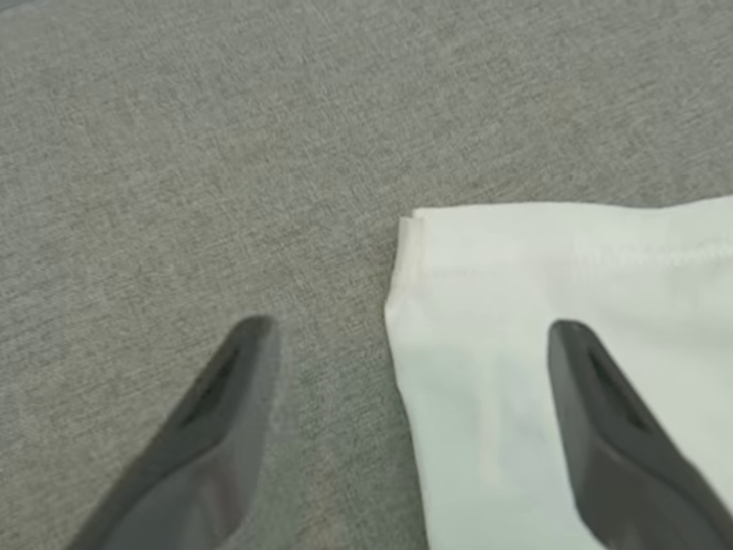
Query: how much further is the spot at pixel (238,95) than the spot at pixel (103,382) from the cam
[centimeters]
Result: 3 centimetres
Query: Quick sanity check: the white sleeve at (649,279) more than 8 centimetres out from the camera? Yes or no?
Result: yes
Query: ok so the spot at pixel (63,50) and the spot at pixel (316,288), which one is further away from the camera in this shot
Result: the spot at pixel (63,50)
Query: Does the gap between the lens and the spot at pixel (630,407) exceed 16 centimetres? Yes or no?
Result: no
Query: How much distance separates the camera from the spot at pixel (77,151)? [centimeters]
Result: 18 centimetres
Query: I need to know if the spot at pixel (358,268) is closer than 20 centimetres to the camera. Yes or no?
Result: yes
